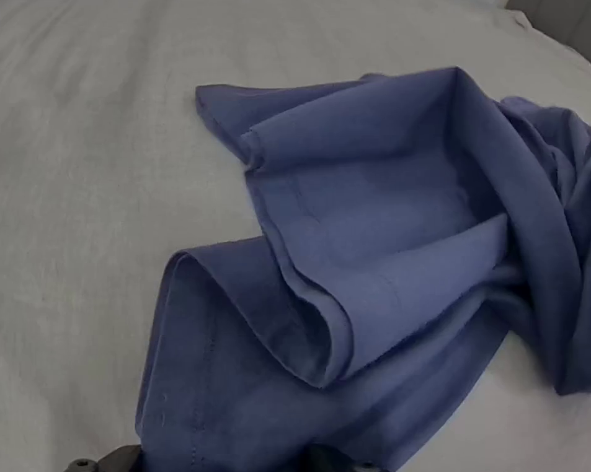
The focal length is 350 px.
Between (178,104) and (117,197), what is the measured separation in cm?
7.9

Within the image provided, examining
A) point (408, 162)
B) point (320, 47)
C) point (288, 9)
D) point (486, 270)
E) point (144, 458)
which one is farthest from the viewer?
point (288, 9)

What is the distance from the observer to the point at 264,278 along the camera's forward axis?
0.457 ft

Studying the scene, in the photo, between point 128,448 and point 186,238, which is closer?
point 128,448

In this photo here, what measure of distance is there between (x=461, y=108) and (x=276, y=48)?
0.147m

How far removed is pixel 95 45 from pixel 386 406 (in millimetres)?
321

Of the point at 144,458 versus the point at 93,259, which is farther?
the point at 93,259

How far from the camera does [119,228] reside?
5.40 inches

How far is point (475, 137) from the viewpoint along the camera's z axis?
0.211m

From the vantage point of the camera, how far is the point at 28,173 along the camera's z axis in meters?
0.145

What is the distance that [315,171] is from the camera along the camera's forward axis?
0.197 m

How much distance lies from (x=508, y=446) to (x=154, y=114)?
0.254m

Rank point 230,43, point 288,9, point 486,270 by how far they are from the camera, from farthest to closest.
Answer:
point 288,9 > point 230,43 > point 486,270

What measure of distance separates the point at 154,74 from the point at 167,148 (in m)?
0.084

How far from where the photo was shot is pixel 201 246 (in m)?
0.136

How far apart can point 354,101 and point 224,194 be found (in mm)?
79

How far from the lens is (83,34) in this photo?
0.246m

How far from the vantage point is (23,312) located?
0.105 meters

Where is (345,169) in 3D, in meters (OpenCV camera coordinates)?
(0.030, -0.040, 0.208)

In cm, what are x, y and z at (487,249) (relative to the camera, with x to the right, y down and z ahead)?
(10.8, 0.4, 18.2)

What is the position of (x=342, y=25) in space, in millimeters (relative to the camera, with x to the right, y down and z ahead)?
(57, -222, 333)

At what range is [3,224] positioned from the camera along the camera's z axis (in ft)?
0.409

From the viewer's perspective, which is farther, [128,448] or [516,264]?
[516,264]
